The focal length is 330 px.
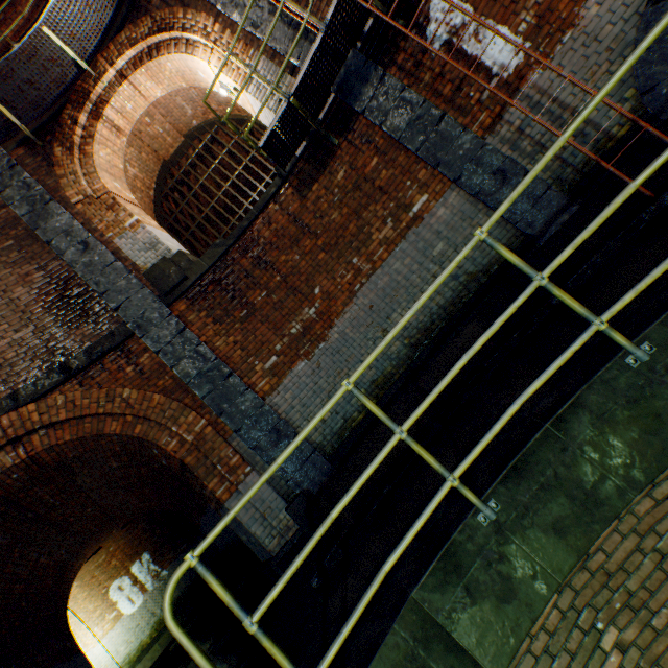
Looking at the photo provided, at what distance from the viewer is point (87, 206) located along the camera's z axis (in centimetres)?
657

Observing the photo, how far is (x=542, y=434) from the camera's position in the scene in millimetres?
2297

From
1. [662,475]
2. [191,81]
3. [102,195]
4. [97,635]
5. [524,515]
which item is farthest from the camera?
[97,635]

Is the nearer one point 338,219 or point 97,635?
point 338,219

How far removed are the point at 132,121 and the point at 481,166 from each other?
7785 millimetres

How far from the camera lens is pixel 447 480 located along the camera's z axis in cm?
230

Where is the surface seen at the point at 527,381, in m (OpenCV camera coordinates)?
(1.79, 0.44, 3.08)

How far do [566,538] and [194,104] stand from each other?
11.4 m

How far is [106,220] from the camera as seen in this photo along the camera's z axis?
650 centimetres

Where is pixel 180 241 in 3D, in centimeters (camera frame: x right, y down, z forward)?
(-447, -268, 969)

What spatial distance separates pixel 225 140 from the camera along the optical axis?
34.7 feet

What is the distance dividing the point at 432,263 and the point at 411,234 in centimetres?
63

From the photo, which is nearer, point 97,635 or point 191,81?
point 191,81

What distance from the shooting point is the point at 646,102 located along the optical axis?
4.14 metres

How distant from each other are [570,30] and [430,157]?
212 cm

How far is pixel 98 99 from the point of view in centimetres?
714

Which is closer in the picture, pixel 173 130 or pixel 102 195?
pixel 102 195

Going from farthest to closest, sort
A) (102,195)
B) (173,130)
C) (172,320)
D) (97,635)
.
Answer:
1. (97,635)
2. (173,130)
3. (102,195)
4. (172,320)

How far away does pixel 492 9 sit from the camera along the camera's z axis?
459 centimetres

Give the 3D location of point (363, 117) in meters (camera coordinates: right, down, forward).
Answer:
(0.51, -3.72, 5.74)

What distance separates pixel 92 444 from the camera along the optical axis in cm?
547

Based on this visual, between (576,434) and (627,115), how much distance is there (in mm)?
3463

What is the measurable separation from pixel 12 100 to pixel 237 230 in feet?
17.1
